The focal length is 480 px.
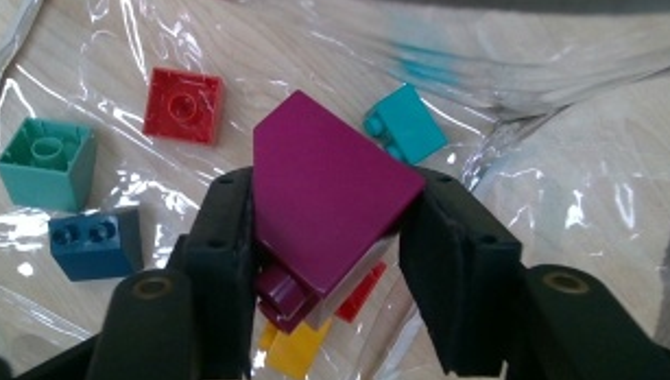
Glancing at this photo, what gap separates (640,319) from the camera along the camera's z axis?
0.258 meters

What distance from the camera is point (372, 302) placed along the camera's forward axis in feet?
0.798

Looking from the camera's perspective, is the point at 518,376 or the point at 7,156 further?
the point at 7,156

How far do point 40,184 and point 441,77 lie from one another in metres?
0.196

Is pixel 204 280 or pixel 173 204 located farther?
pixel 173 204

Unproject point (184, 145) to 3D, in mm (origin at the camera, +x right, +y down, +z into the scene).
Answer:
(-75, -22, 229)

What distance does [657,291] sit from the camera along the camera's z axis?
25.8 centimetres

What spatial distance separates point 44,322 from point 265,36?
18.1 centimetres

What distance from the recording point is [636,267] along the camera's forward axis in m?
0.256

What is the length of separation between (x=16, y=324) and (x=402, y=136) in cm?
21.1

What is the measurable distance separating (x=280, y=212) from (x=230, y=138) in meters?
0.151

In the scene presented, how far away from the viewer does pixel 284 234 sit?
0.087 metres

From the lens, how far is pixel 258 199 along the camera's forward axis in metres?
0.090

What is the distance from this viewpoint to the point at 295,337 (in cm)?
20.7

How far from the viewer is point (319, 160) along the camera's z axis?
0.095 meters

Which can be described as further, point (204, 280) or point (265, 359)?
point (265, 359)

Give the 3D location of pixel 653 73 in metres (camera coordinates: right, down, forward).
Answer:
(0.159, -0.059, 0.250)

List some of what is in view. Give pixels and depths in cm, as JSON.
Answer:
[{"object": "teal brick", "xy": [404, 125], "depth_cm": 20.7}, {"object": "red brick", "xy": [184, 105], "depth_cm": 20.9}, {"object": "green brick", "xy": [46, 162], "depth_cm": 20.1}, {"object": "yellow brick", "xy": [297, 348], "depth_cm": 20.8}, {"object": "dark blue brick", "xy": [92, 243], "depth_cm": 20.0}]
